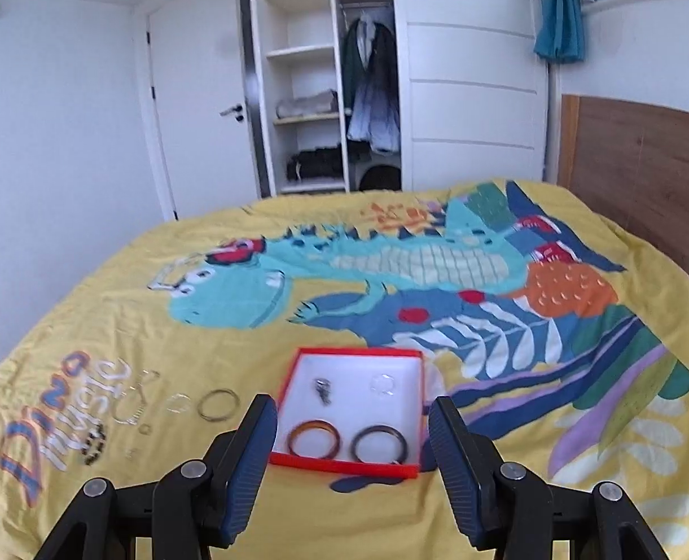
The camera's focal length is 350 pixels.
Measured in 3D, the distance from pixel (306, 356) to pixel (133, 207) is 2.2 m.
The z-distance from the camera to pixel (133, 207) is 2.1 m.
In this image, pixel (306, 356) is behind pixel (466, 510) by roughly 0.5 m.
